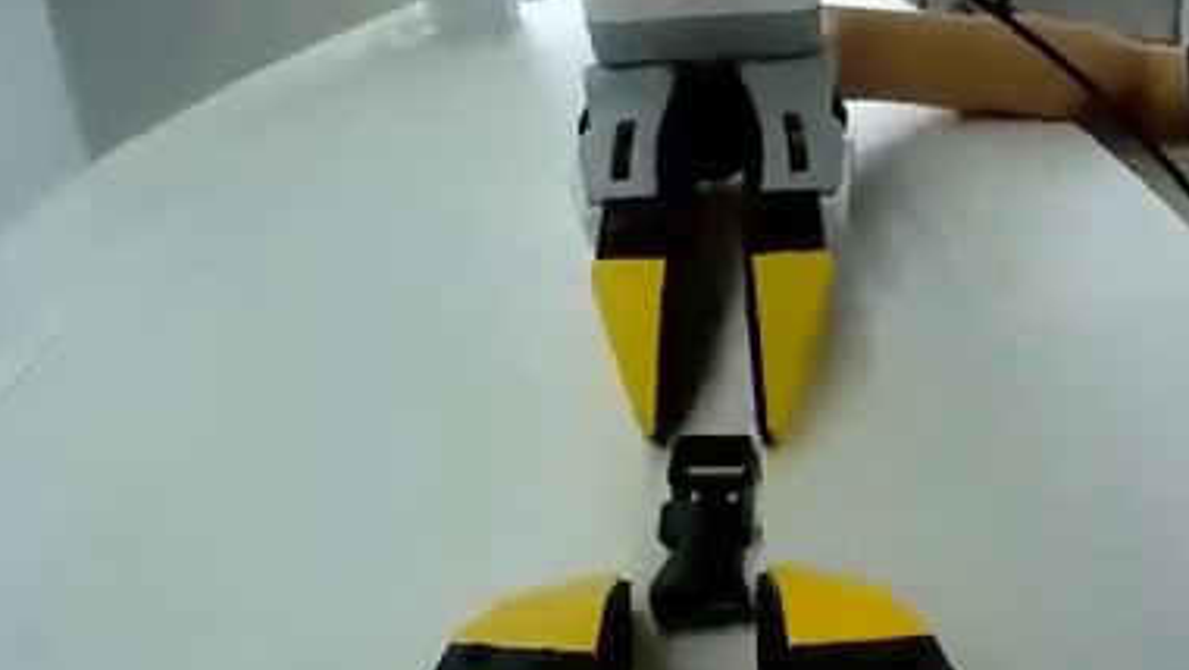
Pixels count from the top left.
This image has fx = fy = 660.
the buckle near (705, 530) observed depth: 13.1 centimetres
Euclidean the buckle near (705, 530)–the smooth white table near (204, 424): 18.2 centimetres
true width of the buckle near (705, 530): 2.0 centimetres
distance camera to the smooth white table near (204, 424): 18.8 centimetres
